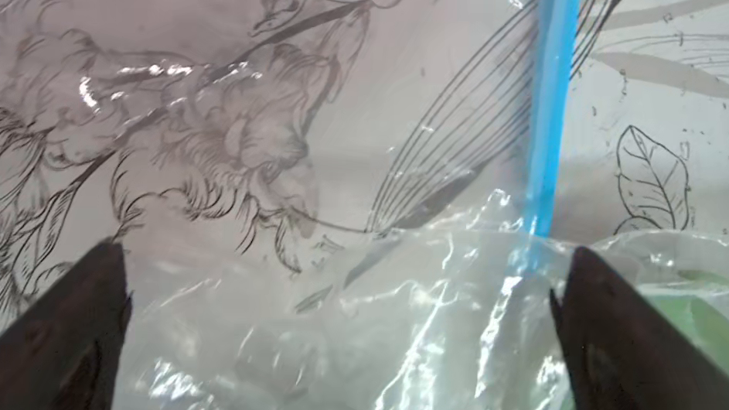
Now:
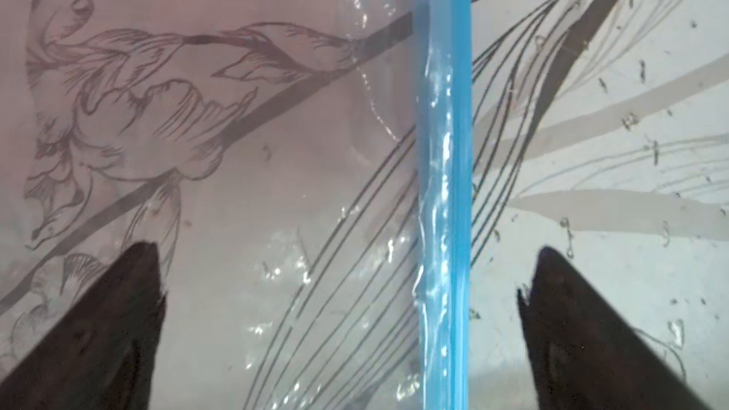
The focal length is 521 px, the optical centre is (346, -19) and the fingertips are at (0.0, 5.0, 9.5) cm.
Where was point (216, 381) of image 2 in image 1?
[374, 145]
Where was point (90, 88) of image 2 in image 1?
out of view
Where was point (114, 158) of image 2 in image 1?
out of view
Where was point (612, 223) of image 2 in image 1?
[652, 77]
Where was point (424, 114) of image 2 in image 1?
out of view
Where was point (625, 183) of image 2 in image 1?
[662, 54]
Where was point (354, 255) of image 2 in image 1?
[485, 73]
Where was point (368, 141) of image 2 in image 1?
[503, 3]
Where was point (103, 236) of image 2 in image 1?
[308, 35]
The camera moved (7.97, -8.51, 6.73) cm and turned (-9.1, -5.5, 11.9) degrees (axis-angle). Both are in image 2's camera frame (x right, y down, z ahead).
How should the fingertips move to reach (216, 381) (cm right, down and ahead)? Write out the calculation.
In image 1: (374, 145)
Lens distortion: small
Corrected for the turn = (374, 145) rotated by (9.1, 5.5, -11.9) degrees = (447, 46)
Shift in y = 46 - 381 = -335 px
Pixels from centre = 46 - (-19) = 65 px
Depth = (focal length * move down - pixels from centre * move ahead) / shift = (521 * (-8.51) - 65 * 6.73) / (-335) = (-4433.71 - 437.45) / (-335) = -4871.16 / (-335) = 14.5 cm
Right of the camera ≈ -3.6 cm
Down from the camera ≈ 10.5 cm
Offset = (right, down, depth) - fingertips = (-3.6, 10.5, 14.5) - (0.0, 5.0, 9.5) = (-3.6, 5.5, 5.0) cm
Is that point where the fingertips would close? no
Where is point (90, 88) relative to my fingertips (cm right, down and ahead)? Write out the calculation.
In image 1: out of view, so can't triangulate
Depth by eye ≈ 15.9 cm
Right of the camera ≈ -7.8 cm
Down from the camera ≈ 3.1 cm
Offset = (right, down, depth) - fingertips = (-7.8, 3.1, 15.9) - (0.0, 5.0, 9.5) = (-7.8, -1.9, 6.4) cm
Is that point where the fingertips would close? no
